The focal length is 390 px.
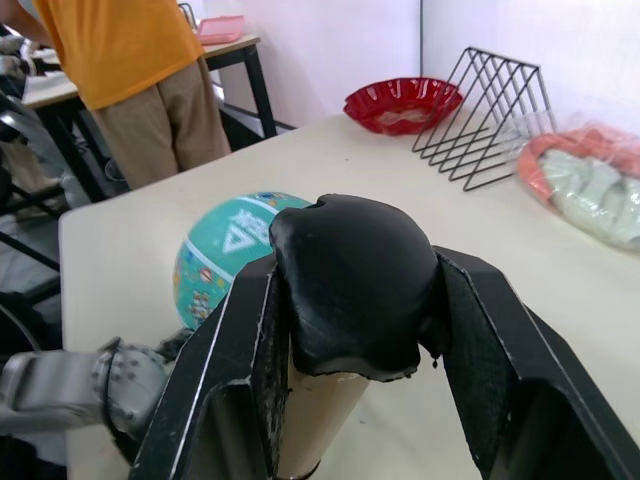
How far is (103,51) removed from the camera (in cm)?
99.2

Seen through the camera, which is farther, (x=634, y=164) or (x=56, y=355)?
(x=634, y=164)

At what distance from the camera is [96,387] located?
290mm

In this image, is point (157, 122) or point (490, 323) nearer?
point (490, 323)

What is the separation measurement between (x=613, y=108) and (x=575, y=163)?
0.178m

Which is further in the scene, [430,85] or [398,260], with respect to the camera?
[430,85]

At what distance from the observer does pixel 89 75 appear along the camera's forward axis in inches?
40.09

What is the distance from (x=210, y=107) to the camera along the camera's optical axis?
125.2 centimetres

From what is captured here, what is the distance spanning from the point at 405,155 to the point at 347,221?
2.066 ft

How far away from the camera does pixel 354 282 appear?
0.251 ft

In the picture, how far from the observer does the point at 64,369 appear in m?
0.306

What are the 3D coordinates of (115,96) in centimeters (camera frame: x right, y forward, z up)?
(-55.4, 105.4, 38.2)

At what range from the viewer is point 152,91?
110.2 cm

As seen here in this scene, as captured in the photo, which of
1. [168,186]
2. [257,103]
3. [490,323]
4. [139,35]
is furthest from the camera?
[257,103]

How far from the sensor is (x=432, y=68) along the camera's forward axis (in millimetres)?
886

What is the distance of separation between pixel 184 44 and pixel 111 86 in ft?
0.752

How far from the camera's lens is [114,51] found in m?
1.000

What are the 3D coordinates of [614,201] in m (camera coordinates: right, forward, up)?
(0.345, 0.448, 0.041)

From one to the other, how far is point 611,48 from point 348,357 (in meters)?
0.707

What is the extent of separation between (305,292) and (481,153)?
0.648 metres

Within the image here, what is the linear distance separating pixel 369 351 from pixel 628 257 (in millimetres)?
502

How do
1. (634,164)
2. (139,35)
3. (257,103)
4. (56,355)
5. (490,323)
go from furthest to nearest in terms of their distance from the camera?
(257,103)
(139,35)
(634,164)
(56,355)
(490,323)

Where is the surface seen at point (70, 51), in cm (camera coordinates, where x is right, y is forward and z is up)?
(-64.3, 99.8, 48.0)
